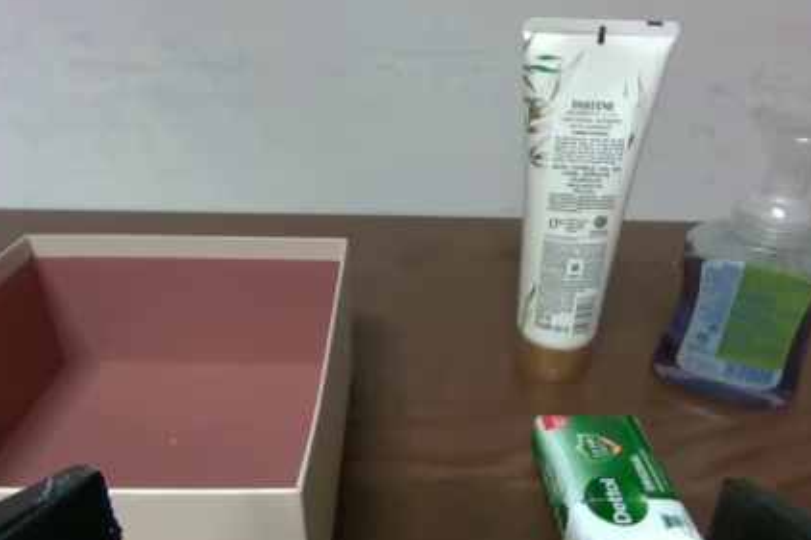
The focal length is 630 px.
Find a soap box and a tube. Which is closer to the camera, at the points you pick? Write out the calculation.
Soap box: pixel (631, 539), depth ≈ 26.2 cm
Tube: pixel (592, 60), depth ≈ 31.5 cm
Compare the depths: 26.2 < 31.5
Answer: soap box
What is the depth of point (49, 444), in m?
0.342
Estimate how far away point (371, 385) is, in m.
0.391
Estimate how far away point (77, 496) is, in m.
0.087
